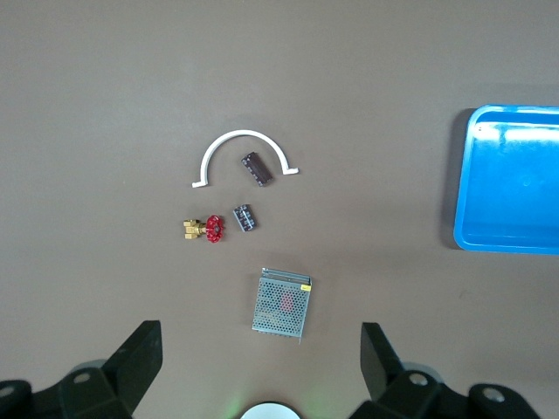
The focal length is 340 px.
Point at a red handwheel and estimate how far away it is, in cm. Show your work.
Pixel: (214, 224)
Edge pixels: (215, 215), (215, 242)
Apparent size = 242 - 215 = 27 px
Real size ~ 5.1 cm
Depth = focal length * real size / apparent size = 340 * 5.1 / 27 = 64.2 cm
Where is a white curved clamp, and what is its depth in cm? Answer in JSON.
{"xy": [239, 133], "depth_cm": 62.1}
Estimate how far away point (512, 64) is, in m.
0.599
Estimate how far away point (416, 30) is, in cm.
59.6
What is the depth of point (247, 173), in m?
0.650
